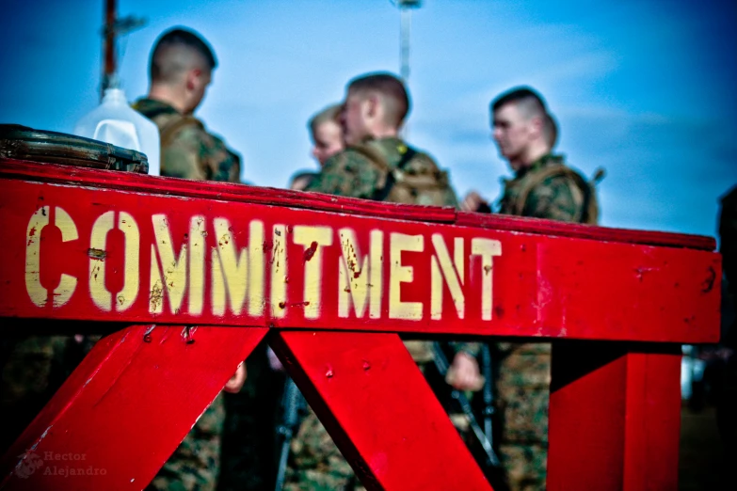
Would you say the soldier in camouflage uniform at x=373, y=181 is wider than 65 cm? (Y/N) N
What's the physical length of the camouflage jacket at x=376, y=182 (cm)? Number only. 71
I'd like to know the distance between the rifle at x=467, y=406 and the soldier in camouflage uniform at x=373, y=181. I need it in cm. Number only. 83
